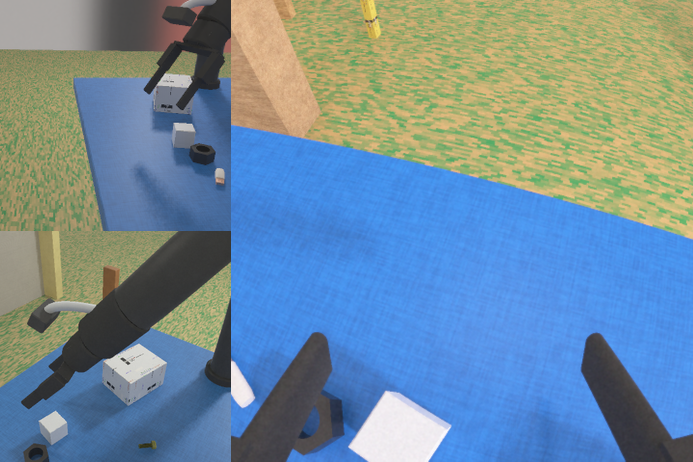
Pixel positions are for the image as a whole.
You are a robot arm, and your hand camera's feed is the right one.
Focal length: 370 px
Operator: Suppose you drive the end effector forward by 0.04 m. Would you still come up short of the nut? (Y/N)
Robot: N
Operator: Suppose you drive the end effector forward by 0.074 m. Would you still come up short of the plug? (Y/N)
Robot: N
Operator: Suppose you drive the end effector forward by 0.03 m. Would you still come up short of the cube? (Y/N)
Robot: N
